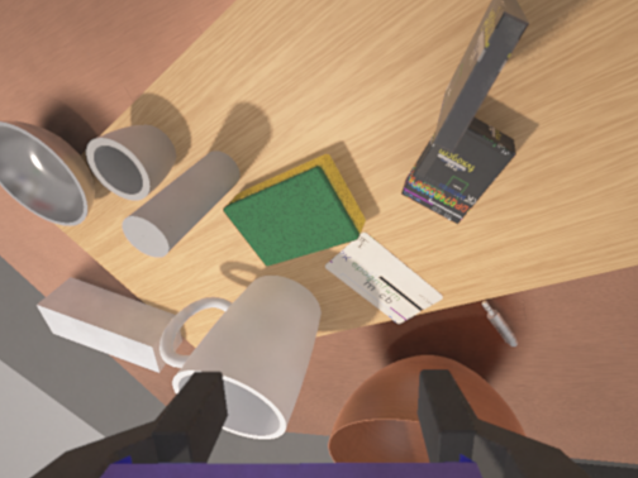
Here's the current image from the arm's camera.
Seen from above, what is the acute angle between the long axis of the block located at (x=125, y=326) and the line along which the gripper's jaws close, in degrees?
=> 13°.
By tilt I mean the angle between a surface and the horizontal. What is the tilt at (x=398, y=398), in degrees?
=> 82°.
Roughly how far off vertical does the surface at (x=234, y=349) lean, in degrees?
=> 2°.
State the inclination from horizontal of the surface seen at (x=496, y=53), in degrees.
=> 0°.
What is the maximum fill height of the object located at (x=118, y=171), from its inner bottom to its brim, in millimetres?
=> 38 millimeters.
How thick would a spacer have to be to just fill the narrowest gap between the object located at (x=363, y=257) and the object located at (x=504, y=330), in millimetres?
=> 30 millimeters.
